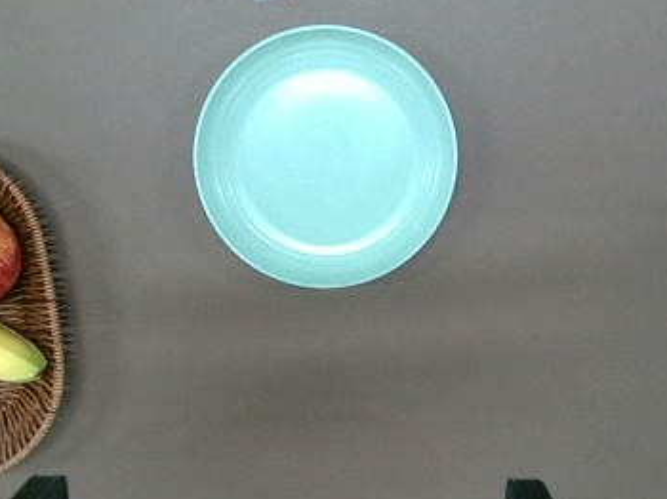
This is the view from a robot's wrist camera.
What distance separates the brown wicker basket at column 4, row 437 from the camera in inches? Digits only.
23.6
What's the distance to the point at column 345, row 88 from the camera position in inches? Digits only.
22.1
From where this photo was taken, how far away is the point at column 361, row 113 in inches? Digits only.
22.2
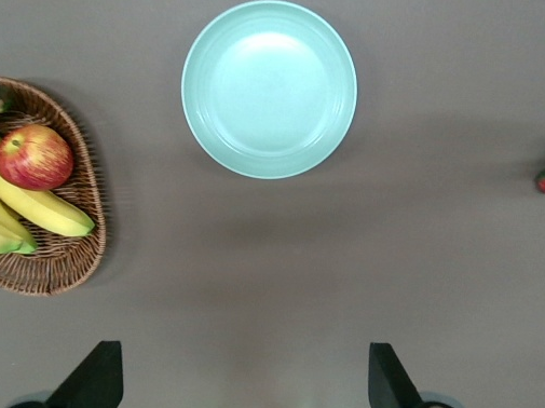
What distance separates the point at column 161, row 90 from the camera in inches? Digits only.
19.3
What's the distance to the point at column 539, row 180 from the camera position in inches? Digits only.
20.0
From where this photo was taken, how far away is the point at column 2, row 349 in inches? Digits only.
24.3
